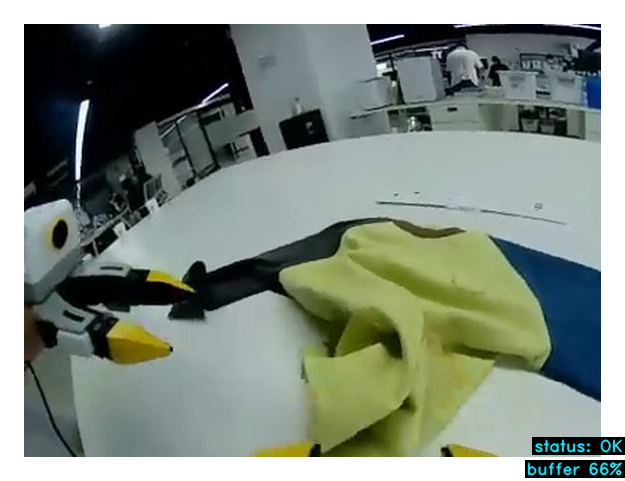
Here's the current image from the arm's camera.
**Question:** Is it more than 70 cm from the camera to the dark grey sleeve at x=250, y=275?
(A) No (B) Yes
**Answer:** (A) No

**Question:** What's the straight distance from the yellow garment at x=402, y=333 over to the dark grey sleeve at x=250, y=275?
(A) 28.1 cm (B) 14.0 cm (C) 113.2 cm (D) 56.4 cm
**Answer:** (A) 28.1 cm

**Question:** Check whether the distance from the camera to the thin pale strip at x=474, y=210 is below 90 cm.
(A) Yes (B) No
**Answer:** (A) Yes

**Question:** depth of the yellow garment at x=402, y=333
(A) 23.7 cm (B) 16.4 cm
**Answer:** (B) 16.4 cm

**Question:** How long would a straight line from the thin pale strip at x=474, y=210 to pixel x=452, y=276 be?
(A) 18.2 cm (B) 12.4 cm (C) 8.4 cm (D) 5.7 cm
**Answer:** (A) 18.2 cm

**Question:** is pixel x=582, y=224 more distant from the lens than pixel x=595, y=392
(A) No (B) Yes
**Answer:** (B) Yes

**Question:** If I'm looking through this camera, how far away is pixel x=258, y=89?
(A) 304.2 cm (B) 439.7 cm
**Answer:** (A) 304.2 cm

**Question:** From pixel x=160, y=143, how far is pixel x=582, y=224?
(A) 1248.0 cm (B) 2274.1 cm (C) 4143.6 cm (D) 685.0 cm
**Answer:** (D) 685.0 cm

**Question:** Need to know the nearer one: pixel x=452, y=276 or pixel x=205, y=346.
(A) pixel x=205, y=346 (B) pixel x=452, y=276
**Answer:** (B) pixel x=452, y=276

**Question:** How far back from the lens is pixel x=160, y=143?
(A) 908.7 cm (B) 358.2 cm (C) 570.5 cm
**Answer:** (C) 570.5 cm

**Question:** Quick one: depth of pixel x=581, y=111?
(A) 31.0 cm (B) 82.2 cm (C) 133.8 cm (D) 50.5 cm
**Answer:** (C) 133.8 cm

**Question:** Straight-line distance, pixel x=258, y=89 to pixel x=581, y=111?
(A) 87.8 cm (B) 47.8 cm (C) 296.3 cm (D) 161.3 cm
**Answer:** (C) 296.3 cm

